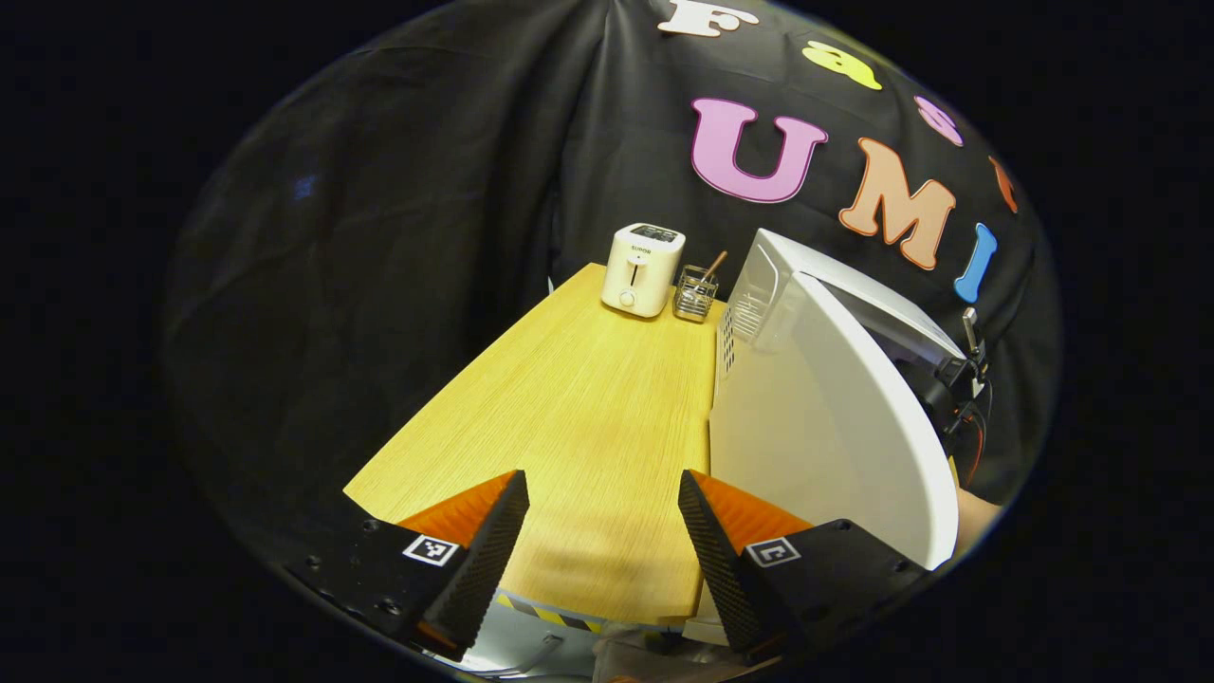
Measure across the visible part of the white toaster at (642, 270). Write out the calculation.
True size: about 12.0 cm
Opposite edges: (608, 261), (672, 278)
Size in pixels = sqrt((672 - 608)^2 + (278 - 261)^2) = 66 px
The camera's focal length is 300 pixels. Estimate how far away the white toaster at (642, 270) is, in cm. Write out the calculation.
Depth = focal length * true size / size in pixels = 300 * 12.0 / 66 = 54.5 cm
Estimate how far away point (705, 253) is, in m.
0.72
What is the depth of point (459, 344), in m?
0.54
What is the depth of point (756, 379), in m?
0.27
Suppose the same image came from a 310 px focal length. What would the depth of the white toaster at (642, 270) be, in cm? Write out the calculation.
Depth = focal length * true size / size in pixels = 310 * 12.0 / 66 = 56.4 cm
